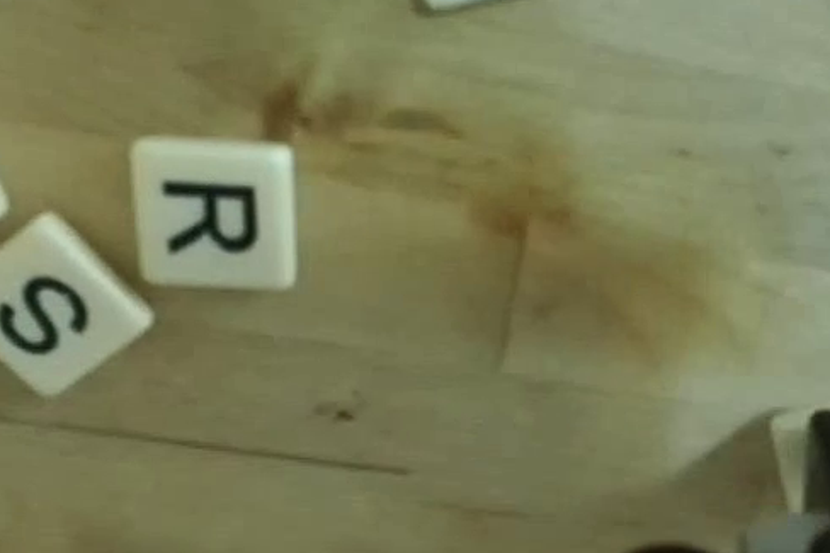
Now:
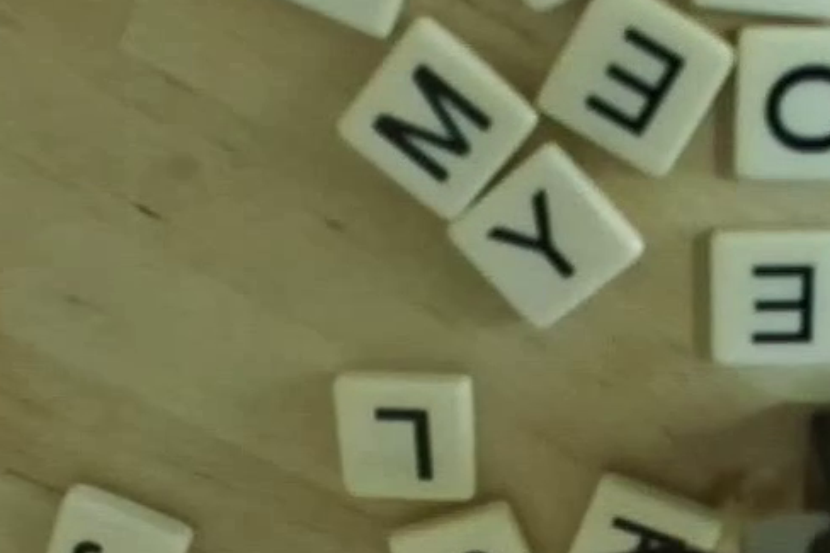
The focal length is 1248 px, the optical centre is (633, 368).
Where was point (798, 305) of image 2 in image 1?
out of view
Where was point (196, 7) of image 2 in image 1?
out of view
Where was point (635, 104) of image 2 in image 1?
out of view
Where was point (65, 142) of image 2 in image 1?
out of view
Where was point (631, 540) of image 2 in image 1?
[194, 206]
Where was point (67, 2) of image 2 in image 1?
out of view
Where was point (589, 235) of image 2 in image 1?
out of view
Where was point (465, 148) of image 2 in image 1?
out of view
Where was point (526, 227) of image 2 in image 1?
out of view
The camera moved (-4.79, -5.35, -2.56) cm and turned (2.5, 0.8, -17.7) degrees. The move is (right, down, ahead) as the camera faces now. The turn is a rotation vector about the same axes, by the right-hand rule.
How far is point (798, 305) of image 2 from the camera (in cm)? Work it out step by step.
In image 1: out of view, so can't triangulate
Depth: about 16.2 cm
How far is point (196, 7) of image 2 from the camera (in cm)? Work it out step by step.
In image 1: out of view, so can't triangulate
Depth: about 15.3 cm
